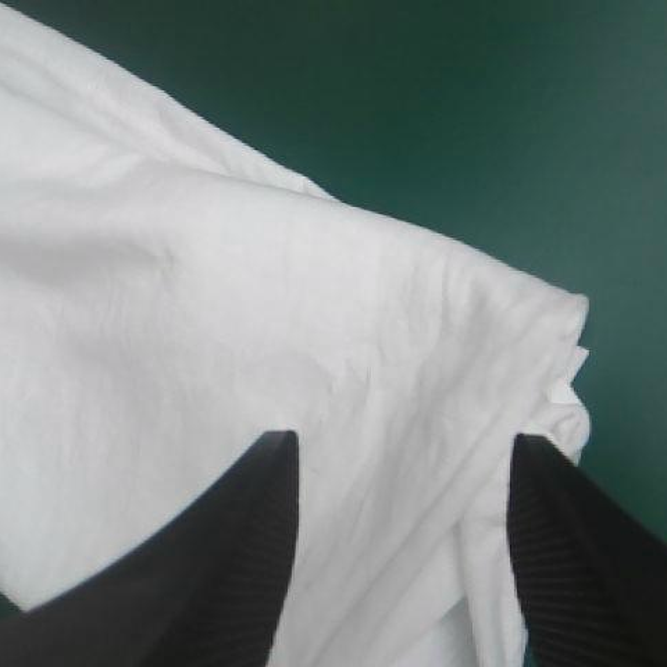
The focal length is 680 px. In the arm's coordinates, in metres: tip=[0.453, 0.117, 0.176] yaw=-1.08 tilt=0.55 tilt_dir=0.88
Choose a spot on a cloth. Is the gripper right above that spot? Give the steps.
Cloth: pixel (167, 299)
Going straight down, the gripper lands at: (461, 450)
Offset right in the image ~ -0.106 m
Offset up in the image ~ 0.048 m
Image right, in the arm's axes = (cos(yaw), sin(yaw)) = (cos(-1.08), sin(-1.08)) = (0.471, -0.882)
Image up, in the arm's axes = (-sin(yaw), cos(yaw)) = (0.882, 0.471)
Move = offset right * image right + offset up * image up = -0.106 * (0.471, -0.882) + 0.048 * (0.882, 0.471) = (-0.008, 0.116) m
Target = tip + move = (0.453, 0.117) + (-0.008, 0.116) = (0.445, 0.233) m
Distance to move = sqrt((-0.008)**2 + 0.116**2) = 0.116 m
Lined up (within 0.02 m)? 0.116 >= 0.02, so no
